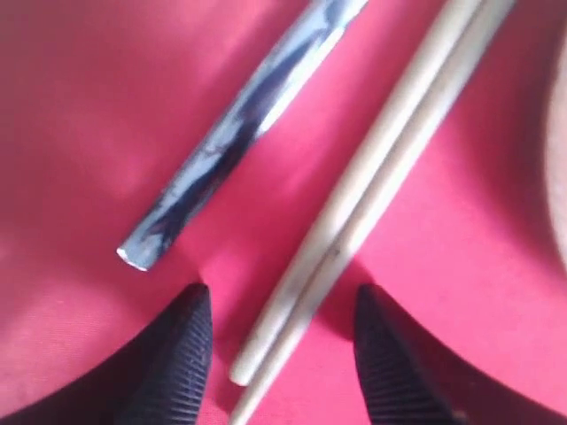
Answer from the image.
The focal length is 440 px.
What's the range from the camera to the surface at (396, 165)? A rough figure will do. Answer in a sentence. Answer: The depth of the surface at (396, 165) is 4 inches.
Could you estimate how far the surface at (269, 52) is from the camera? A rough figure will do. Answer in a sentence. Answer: From the viewpoint of this photo, the surface at (269, 52) is 4 inches away.
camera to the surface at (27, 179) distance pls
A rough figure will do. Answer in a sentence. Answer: From where the picture was taken, the surface at (27, 179) is about 4 inches away.
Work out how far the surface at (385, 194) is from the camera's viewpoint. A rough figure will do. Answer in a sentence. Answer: The depth of the surface at (385, 194) is 4 inches.
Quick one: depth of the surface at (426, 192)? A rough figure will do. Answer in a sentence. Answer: Relative to the camera, the surface at (426, 192) sits at a depth of 4 inches.
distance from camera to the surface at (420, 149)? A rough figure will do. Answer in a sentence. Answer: From where the picture was taken, the surface at (420, 149) is about 4 inches away.
